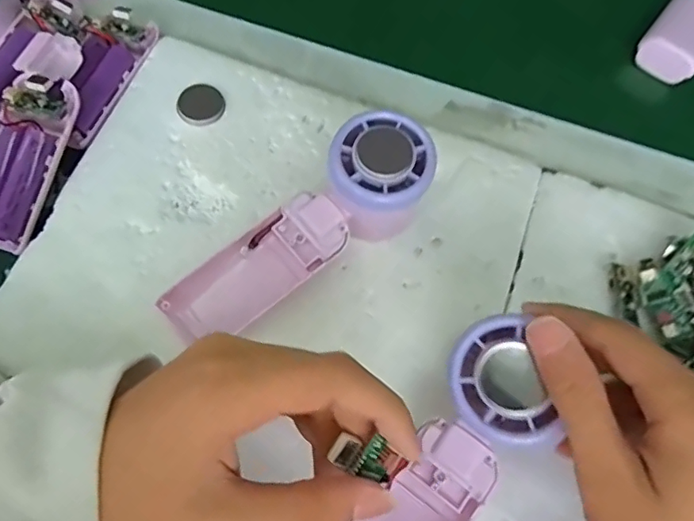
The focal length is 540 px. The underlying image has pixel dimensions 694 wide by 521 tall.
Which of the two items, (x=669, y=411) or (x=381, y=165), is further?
(x=381, y=165)

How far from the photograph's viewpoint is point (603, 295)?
0.326 m

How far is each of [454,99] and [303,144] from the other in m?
0.115

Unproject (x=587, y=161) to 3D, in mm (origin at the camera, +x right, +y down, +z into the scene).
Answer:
(158, -66, 370)

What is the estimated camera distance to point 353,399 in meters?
0.192

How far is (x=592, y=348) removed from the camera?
0.764ft

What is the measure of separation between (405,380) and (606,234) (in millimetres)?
157

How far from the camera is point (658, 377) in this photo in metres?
0.211

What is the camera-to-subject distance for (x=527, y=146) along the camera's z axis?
1.212ft

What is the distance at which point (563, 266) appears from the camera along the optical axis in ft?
1.097

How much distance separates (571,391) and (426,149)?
0.138m

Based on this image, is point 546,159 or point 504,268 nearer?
point 504,268

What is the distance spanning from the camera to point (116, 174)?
1.064ft

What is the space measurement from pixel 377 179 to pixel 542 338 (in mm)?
111

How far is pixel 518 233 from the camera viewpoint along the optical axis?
33.8 cm

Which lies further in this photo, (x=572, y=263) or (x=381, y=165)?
(x=572, y=263)

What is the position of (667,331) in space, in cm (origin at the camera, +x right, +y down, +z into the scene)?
(17.3, 3.9, 30.5)

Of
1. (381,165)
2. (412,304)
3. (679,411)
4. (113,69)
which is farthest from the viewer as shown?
(113,69)

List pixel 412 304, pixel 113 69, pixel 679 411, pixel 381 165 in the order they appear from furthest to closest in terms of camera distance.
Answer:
pixel 113 69
pixel 412 304
pixel 381 165
pixel 679 411

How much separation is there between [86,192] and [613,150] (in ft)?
1.132

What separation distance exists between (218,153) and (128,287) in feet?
0.330

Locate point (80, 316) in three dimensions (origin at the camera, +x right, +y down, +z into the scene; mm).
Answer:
(-148, 31, 289)

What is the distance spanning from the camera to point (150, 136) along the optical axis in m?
0.335
